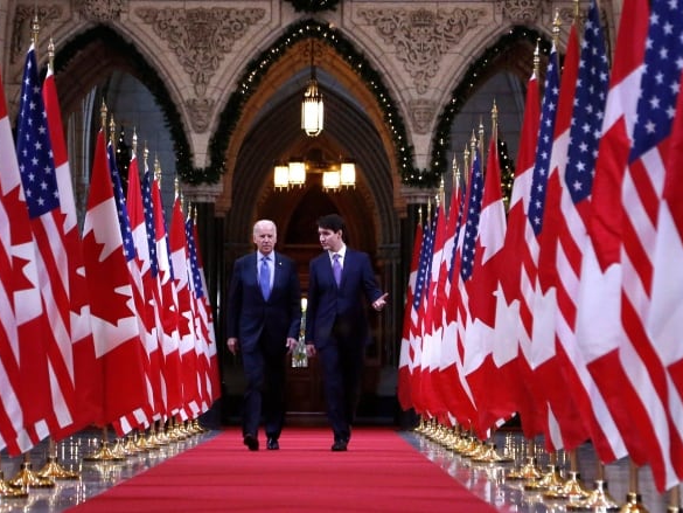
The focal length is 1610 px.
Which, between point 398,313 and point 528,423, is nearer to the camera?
point 528,423

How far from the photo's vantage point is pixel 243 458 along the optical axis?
43.0ft

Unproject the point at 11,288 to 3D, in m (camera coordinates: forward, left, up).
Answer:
(8.97, 1.85, -0.18)

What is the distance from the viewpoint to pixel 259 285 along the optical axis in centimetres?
1494

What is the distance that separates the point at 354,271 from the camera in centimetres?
1478

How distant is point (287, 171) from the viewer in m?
28.8

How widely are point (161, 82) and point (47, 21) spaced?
1.92m

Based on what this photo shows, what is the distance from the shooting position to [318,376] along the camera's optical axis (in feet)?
122

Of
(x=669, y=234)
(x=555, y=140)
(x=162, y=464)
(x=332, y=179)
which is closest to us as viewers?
(x=669, y=234)

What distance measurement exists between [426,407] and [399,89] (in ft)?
22.5

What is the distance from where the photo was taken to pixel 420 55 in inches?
959

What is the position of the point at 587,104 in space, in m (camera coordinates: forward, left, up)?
(9.06, -1.38, 0.85)

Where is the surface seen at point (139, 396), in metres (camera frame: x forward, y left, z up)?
(12.58, 1.58, -1.10)

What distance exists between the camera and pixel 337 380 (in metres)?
14.7

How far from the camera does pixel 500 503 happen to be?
28.1 ft

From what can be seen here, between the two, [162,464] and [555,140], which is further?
[162,464]

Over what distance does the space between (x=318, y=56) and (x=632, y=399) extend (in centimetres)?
1932

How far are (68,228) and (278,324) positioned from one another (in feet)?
13.5

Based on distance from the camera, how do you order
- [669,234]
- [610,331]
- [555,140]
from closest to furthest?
[669,234], [610,331], [555,140]

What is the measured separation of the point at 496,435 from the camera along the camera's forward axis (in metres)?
21.4

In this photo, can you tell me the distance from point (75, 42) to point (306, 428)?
6823 mm

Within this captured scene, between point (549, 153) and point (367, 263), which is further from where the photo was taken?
point (367, 263)

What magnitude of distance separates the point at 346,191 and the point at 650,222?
1346 inches
